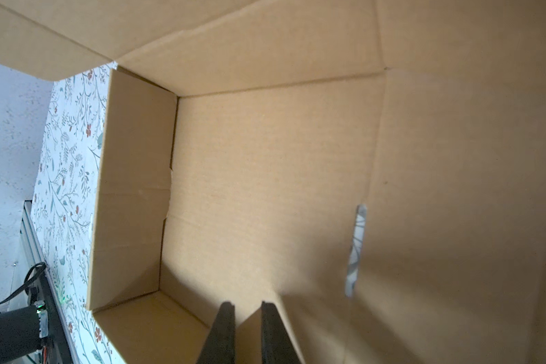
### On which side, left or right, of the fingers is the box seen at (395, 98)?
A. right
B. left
A

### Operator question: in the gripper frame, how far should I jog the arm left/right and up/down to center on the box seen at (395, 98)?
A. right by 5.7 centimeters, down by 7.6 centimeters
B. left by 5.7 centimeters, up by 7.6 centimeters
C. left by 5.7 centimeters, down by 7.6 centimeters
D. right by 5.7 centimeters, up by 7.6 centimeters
D

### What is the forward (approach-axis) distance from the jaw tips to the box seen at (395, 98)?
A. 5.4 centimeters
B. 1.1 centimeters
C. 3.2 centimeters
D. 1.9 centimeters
C

